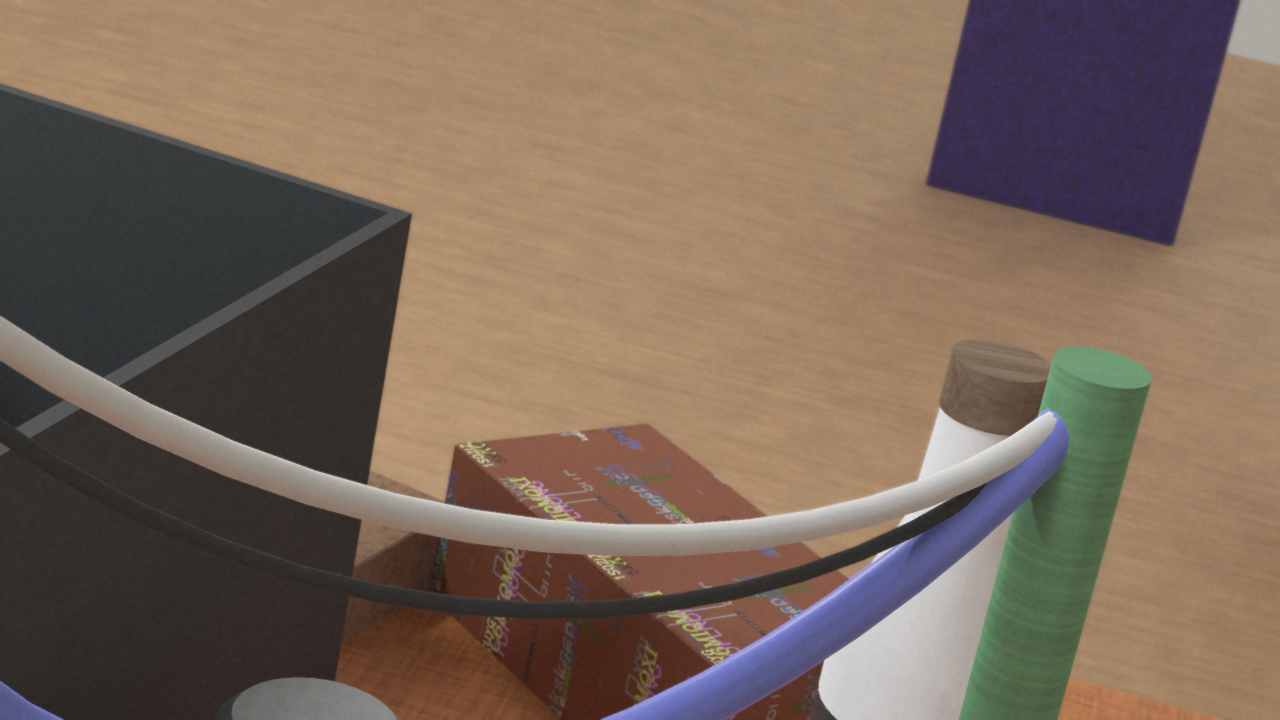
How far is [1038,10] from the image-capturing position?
163.54 inches

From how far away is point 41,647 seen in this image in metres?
0.734

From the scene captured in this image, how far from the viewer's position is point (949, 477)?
589 millimetres

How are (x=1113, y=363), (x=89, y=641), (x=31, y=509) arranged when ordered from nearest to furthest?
(x=1113, y=363)
(x=31, y=509)
(x=89, y=641)

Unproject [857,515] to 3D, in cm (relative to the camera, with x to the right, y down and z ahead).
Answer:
(4.4, 3.1, 57.8)

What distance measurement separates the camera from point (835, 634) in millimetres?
586

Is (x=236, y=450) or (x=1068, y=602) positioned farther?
(x=1068, y=602)

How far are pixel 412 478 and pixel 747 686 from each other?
2468 mm

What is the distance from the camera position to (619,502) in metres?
1.084

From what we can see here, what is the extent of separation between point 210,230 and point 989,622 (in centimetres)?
36.8

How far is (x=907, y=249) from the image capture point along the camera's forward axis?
400.2cm

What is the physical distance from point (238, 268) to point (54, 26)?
341.4 centimetres

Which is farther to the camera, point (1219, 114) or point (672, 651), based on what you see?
point (1219, 114)

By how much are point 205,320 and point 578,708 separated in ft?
1.043

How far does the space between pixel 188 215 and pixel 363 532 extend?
0.726 ft

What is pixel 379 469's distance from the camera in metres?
3.038

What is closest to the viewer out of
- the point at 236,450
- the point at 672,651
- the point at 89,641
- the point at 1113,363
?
the point at 236,450

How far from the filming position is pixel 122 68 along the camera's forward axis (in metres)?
4.092

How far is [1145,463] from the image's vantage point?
3446mm

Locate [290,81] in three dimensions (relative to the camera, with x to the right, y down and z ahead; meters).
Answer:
(-0.508, -0.405, 4.179)

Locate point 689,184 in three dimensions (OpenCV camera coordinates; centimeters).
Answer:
(7.0, -24.9, 408.6)

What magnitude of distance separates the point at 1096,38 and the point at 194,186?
3.367 meters
